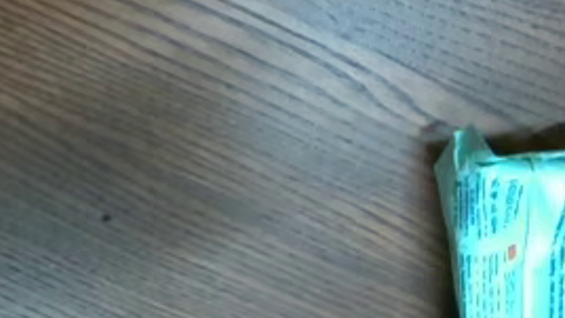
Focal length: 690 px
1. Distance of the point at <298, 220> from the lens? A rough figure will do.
266 mm
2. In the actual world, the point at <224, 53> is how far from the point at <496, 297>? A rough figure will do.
131 mm
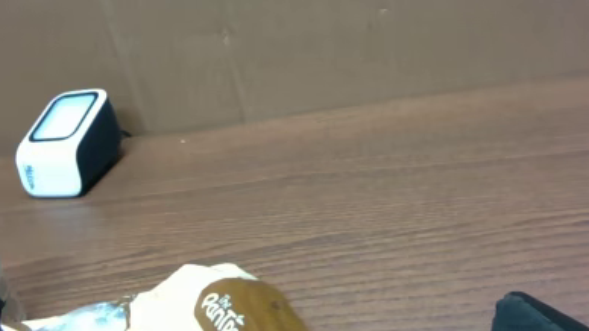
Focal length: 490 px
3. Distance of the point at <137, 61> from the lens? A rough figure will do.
629 mm
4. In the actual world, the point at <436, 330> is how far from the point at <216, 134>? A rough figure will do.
398 mm
